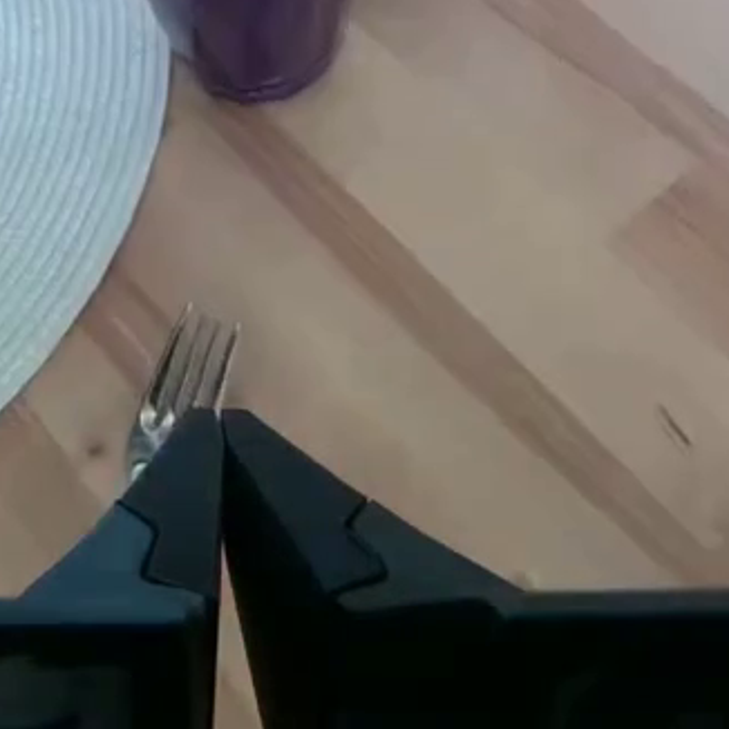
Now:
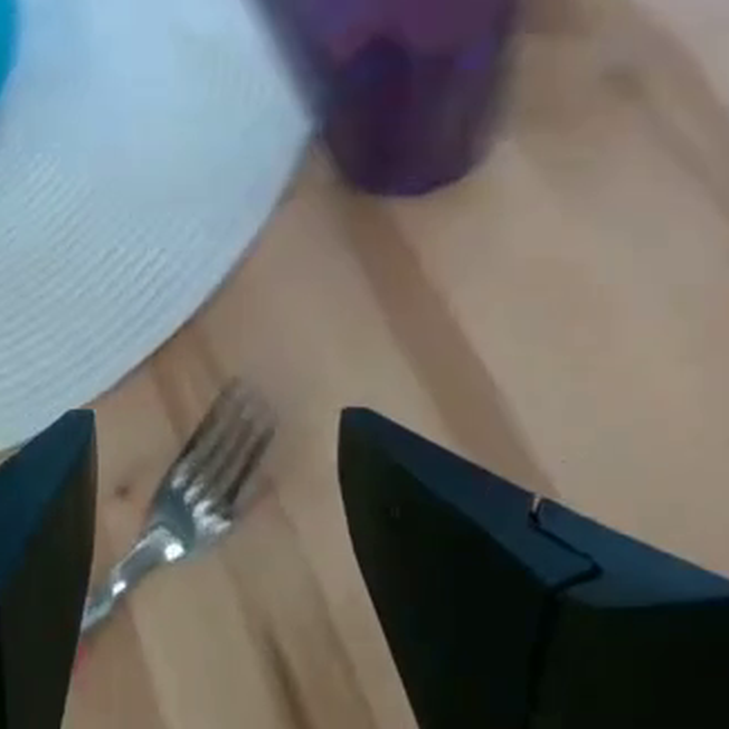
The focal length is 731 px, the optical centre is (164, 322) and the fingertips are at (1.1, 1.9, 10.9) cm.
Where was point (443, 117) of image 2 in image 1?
[311, 12]
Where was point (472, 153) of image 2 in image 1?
[334, 43]
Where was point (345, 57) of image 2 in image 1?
out of view
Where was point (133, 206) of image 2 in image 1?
[12, 172]
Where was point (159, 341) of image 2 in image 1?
[87, 295]
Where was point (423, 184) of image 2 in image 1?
[293, 85]
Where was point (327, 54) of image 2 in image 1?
out of view
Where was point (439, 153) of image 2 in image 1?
[312, 49]
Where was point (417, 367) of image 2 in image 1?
[336, 254]
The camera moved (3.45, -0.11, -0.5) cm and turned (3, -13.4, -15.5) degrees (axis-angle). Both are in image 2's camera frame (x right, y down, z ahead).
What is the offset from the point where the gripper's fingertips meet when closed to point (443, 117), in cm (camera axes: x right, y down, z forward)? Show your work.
Same point in image 1: (311, 12)
Lens distortion: small
Corrected for the turn = (311, 12) rotated by (-3, 13.4, 15.5) degrees = (575, 108)
Shift in x = 575 - 443 = 132 px
Pixels from centre = 575 - 164 = 411 px
Depth = (focal length * move right - pixels from centre * move ahead) / shift = (731 * 3.45 - 411 * (-0.5)) / 132 = (2521.95 - (-205.5)) / 132 = 2727.45 / 132 = 20.7 cm
Right of the camera = (x - centre x) * depth / focal length = (443 - 164) * 20.7 / 731 = 7.9 cm
Down from the camera = (y - centre y) * depth / focal length = (117 - 322) * 20.7 / 731 = -5.8 cm
From the fingertips = (right, down, depth) - fingertips = (7.9, -5.8, 20.7) - (1.1, 1.9, 10.9) = (6.8, -7.7, 9.8) cm
If I closed now, would that point be between the fingertips? no
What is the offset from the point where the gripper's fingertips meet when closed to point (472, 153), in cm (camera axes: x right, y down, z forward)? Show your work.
Same point in image 1: (334, 43)
Lens distortion: small
Corrected for the turn = (334, 43) rotated by (-3, 13.4, 15.5) degrees = (593, 144)
Shift in x = 593 - 472 = 121 px
Pixels from centre = 593 - 164 = 429 px
Depth = (focal length * move right - pixels from centre * move ahead) / shift = (731 * 3.45 - 429 * (-0.5)) / 121 = (2521.95 - (-214.5)) / 121 = 2736.45 / 121 = 22.6 cm
Right of the camera = (x - centre x) * depth / focal length = (472 - 164) * 22.6 / 731 = 9.5 cm
Down from the camera = (y - centre y) * depth / focal length = (153 - 322) * 22.6 / 731 = -5.2 cm
From the fingertips = (right, down, depth) - fingertips = (9.5, -5.2, 22.6) - (1.1, 1.9, 10.9) = (8.4, -7.1, 11.7) cm
If I closed now, would that point be between the fingertips? no
